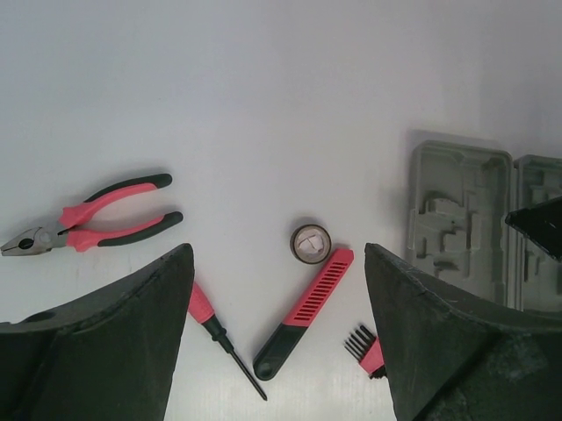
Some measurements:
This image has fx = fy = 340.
Question: Tell me which way, left or right, the TCP should go for the case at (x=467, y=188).
Answer: For alignment with the case, the direction of travel is right.

Question: Fingertip proximity: the pliers or the thin red-handled screwdriver at (x=199, y=309)?
Answer: Between the pliers and the thin red-handled screwdriver at (x=199, y=309), the closer to the fingers is the thin red-handled screwdriver.

Question: I need the approach-axis distance from the fingertips to the case. Answer in inches. No need to be exact.
Answer: The approach depth from the fingertips to the case is about 7 inches.

